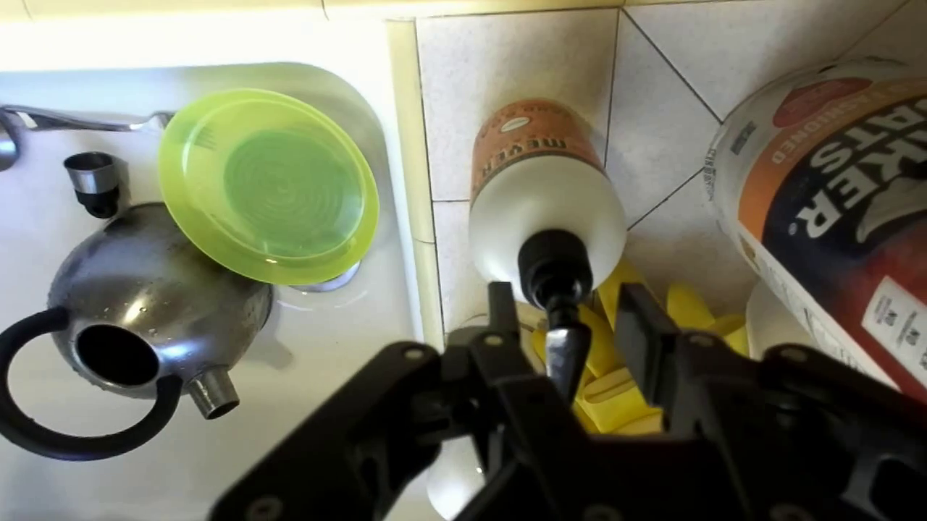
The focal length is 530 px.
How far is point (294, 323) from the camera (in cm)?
61.4
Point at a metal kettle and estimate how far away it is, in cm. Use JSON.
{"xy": [153, 319], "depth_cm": 48.1}
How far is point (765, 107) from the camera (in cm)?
28.6
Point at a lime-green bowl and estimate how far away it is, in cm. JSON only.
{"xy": [269, 187], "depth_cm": 47.2}
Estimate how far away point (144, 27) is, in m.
0.29
